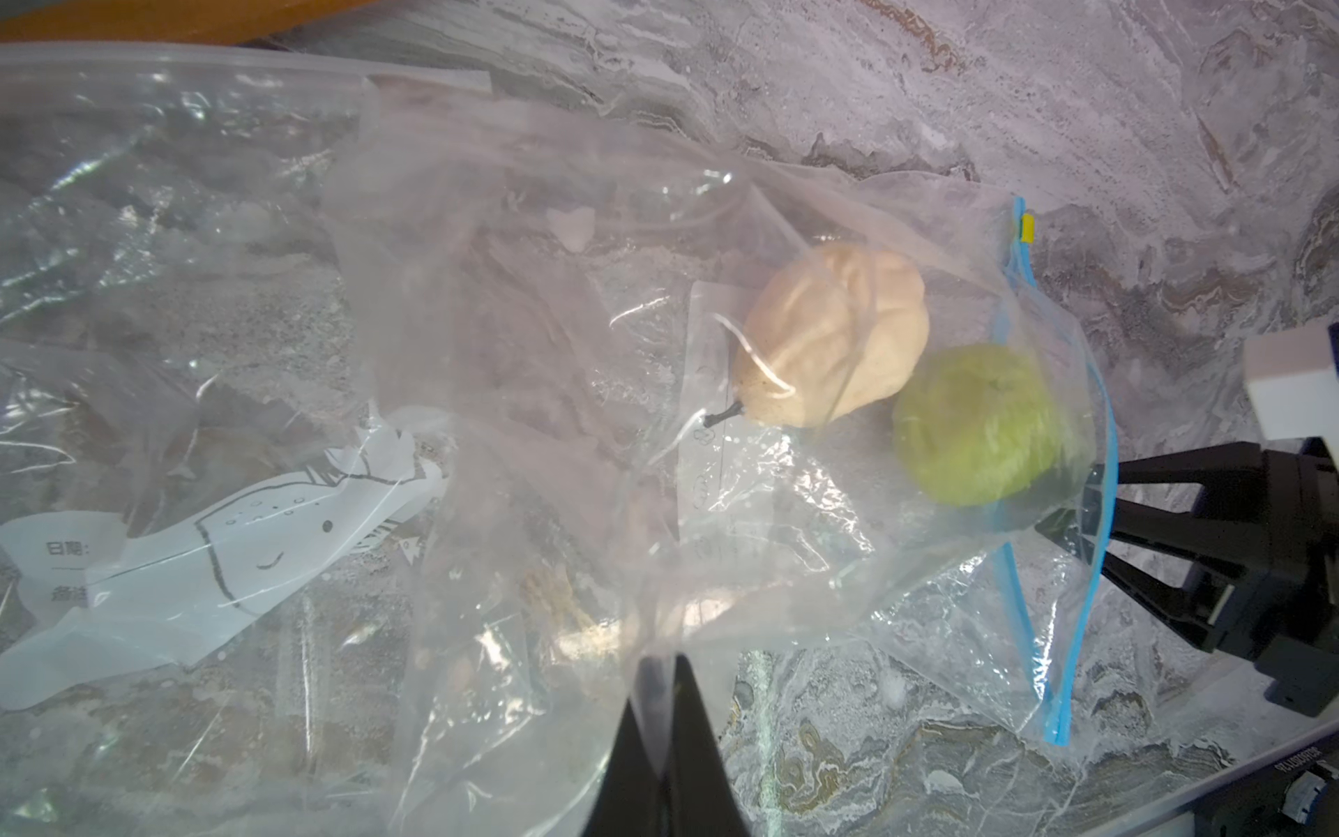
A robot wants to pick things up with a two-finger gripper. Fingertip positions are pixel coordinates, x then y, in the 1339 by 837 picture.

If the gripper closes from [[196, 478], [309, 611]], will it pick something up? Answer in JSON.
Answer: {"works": true}

